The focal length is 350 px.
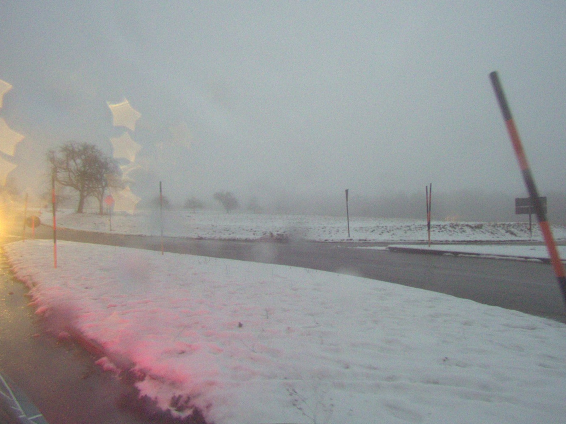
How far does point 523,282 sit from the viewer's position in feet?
23.9

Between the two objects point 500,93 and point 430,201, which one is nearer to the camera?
point 500,93

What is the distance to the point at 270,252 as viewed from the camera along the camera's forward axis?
13.0 metres

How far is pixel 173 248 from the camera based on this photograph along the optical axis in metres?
15.1

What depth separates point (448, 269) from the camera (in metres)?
8.84

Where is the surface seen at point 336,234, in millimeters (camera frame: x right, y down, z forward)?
(3461, 1397, 22603)

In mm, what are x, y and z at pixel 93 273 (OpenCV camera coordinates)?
(-4135, 1304, 7774)

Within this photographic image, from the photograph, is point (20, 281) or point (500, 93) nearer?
point (500, 93)

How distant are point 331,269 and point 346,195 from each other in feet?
41.2

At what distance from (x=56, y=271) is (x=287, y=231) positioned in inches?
641

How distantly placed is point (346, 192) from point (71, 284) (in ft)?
53.0

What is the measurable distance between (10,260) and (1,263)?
51 centimetres

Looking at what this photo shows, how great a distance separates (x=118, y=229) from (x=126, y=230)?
121cm

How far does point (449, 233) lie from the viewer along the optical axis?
24.2m

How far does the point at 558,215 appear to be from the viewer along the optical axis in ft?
6.70

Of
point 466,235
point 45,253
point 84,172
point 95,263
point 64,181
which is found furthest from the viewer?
point 84,172

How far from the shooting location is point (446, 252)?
470 inches

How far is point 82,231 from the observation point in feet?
97.9

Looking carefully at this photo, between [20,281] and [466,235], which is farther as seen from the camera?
[466,235]

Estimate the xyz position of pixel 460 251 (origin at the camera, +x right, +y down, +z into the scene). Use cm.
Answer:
(592, 128, 1170)

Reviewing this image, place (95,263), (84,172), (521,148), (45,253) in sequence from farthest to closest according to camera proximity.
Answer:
(84,172)
(45,253)
(95,263)
(521,148)

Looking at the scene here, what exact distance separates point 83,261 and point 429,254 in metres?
10.8

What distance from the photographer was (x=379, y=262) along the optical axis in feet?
32.8
